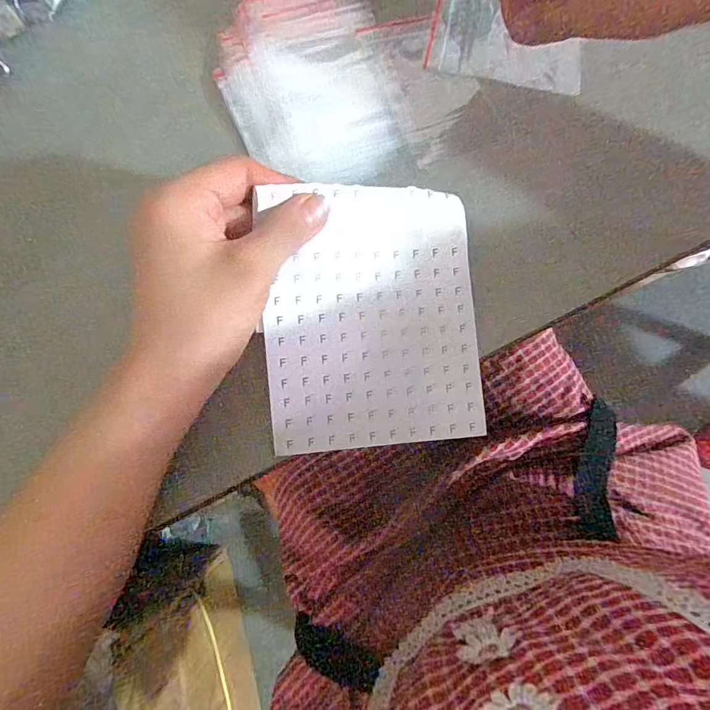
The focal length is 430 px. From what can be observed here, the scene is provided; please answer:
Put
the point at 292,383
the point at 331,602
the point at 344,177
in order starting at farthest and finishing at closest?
1. the point at 331,602
2. the point at 344,177
3. the point at 292,383

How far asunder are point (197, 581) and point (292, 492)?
52.6cm

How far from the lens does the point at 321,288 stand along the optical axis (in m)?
0.25

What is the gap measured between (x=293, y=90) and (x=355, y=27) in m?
0.07

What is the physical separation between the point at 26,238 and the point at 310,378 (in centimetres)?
23.5

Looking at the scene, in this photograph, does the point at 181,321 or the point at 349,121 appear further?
the point at 349,121

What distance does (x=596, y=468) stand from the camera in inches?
14.54

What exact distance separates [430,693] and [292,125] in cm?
33.3

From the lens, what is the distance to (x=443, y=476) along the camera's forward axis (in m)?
0.38

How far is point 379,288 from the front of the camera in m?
0.25

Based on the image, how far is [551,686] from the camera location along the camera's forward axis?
17.9 cm

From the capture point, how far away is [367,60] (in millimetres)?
289

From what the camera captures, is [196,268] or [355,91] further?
[355,91]

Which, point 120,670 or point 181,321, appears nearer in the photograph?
point 181,321

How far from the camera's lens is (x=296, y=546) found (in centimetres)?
41.6

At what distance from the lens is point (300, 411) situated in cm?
24.4

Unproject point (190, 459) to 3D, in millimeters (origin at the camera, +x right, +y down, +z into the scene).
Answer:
(-92, 59, 240)

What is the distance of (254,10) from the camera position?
0.952ft

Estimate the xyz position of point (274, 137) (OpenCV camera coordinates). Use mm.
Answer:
(-52, -141, 278)

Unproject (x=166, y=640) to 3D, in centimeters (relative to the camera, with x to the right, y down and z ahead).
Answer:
(-28.7, 43.4, 65.2)

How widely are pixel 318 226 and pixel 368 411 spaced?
0.11 metres

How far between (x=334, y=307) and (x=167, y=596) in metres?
0.67

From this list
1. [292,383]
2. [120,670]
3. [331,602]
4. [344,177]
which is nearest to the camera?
[292,383]
